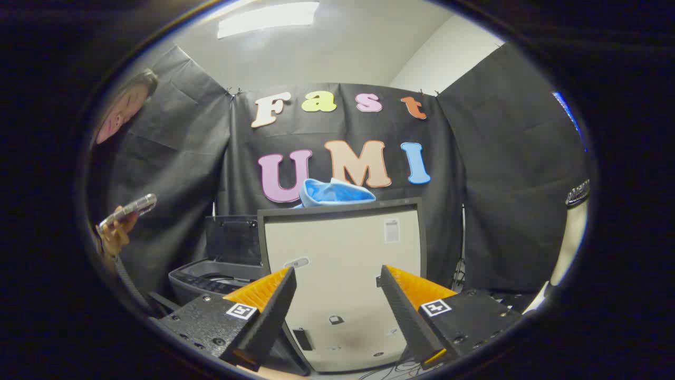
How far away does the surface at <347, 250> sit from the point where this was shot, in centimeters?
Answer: Approx. 32 cm.
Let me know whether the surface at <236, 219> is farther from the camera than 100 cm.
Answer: No.
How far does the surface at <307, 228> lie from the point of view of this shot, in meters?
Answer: Approx. 0.32 m.
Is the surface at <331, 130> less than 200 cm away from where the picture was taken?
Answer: Yes.
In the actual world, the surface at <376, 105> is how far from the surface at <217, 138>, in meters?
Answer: Approx. 1.03 m.
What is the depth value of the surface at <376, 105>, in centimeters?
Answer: Approx. 99 cm.
